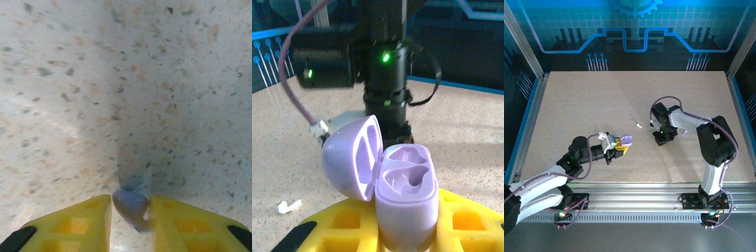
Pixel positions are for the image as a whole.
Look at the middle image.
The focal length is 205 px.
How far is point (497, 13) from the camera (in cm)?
57.6
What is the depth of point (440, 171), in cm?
35.7
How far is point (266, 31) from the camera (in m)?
0.610
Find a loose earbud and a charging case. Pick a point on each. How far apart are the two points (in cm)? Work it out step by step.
Loose earbud: at (288, 208), depth ~ 28.4 cm
Charging case: at (408, 204), depth ~ 5.5 cm
Offset across the image ~ 19.0 cm
Depth offset = 28.4 - 5.5 = 22.9 cm
Distance = sqrt(offset across the image**2 + depth offset**2) = sqrt(19.0**2 + 22.9**2) = 29.8 cm
